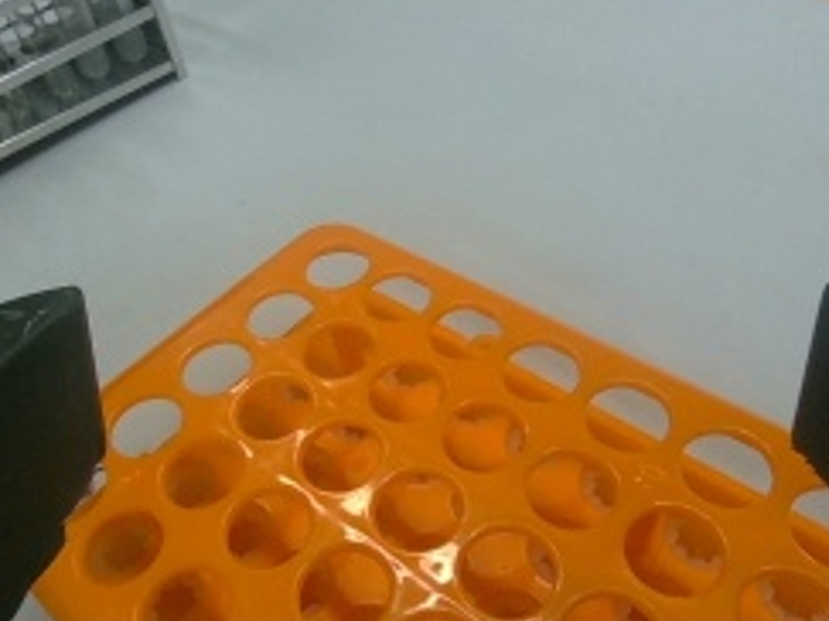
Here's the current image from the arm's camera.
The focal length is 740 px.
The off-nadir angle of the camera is 45 deg.
